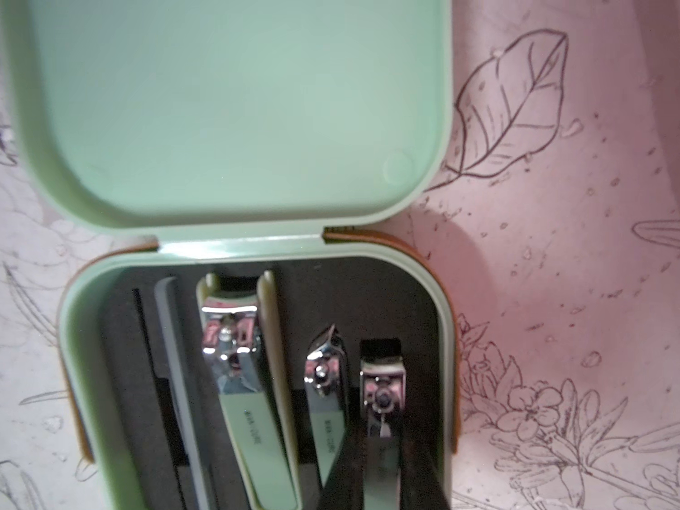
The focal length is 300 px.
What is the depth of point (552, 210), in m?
0.09
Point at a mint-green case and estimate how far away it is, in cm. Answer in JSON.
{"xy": [226, 127], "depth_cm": 8.3}
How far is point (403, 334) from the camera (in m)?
0.09
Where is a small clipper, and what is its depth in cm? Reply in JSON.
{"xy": [326, 359], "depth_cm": 8.7}
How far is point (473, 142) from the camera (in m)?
0.09
